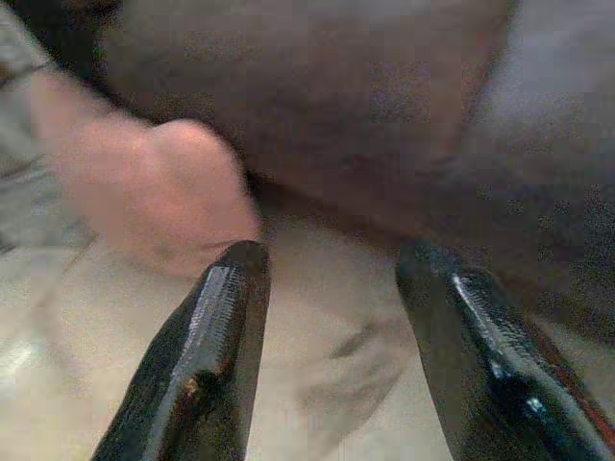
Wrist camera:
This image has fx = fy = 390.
Question: the depth at point (560,215)?
a. 17 cm
b. 76 cm
c. 36 cm
Answer: c. 36 cm

Question: Is point (302,389) further away from the camera than point (404,148)?
a. Yes
b. No
Answer: a. Yes

Question: Depth comparison between point (282,17) and point (59,224): which is farther?
a. point (282,17)
b. point (59,224)
Answer: b. point (59,224)

Question: Measure the straight-line distance from point (59,224) to point (435,194).
a. 101 cm
b. 54 cm
Answer: a. 101 cm

Question: the camera and point (468,137) more than 27 cm apart?
a. No
b. Yes
Answer: b. Yes

Question: does point (435,194) exceed 70 cm in distance from the camera
a. No
b. Yes
Answer: a. No

